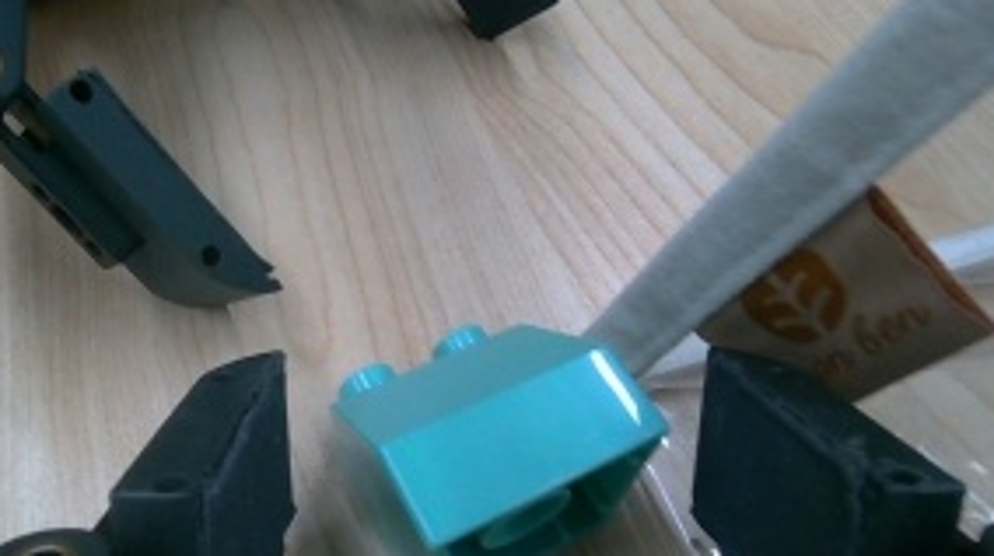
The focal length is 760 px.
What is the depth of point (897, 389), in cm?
12.6
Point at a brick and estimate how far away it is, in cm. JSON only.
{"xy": [502, 445], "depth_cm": 8.5}
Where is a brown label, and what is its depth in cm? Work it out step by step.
Location: (845, 305)
Endpoints: (789, 257), (889, 382)
Size in the image = sqrt((889 - 789)^2 + (382 - 257)^2) = 160 px
Actual size: about 1.7 cm
Distance from the camera = focal length * actual size / size in the image = 760 * 1.7 / 160 = 8.1 cm
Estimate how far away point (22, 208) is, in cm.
14.4
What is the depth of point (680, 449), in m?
0.119
